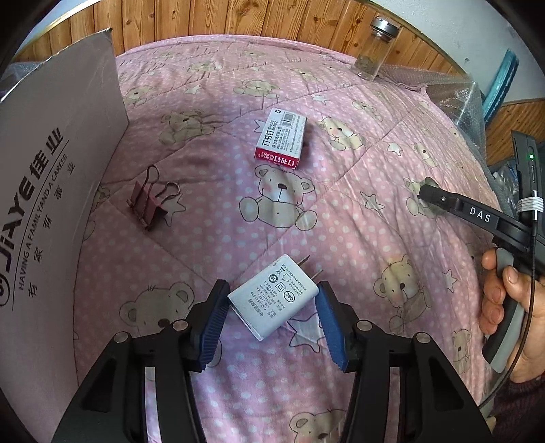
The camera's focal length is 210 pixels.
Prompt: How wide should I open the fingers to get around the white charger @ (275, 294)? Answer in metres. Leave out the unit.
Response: 0.030

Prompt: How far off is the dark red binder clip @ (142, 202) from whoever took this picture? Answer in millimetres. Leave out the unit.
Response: 127

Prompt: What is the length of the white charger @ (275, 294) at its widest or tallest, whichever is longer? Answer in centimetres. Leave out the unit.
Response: 4.3

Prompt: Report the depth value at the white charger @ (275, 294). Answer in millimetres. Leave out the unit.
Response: 107

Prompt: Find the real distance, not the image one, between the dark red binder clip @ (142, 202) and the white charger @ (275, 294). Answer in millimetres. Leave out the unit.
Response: 109

